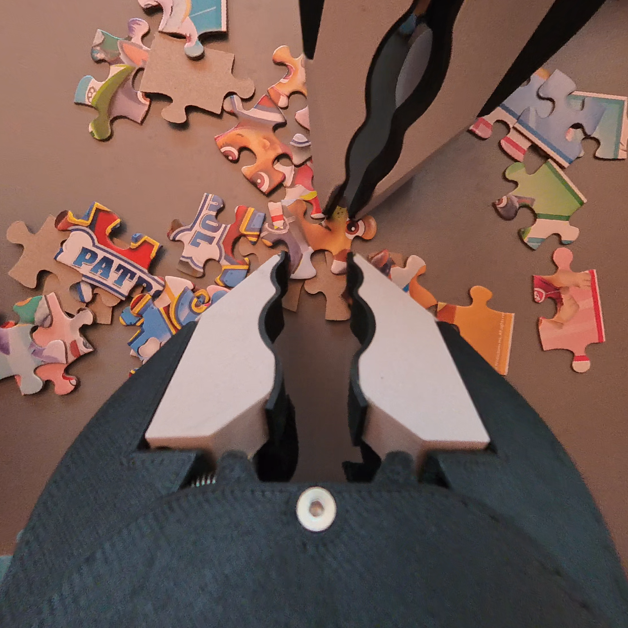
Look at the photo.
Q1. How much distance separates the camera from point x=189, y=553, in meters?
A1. 0.048 meters.

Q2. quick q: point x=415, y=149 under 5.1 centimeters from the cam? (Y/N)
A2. N.

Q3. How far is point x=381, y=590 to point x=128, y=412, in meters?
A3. 0.057 meters.

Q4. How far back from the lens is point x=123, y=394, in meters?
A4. 0.074 meters.

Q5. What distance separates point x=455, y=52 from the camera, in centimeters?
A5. 8.9 centimeters.

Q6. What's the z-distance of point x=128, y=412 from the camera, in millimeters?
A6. 70 millimeters.

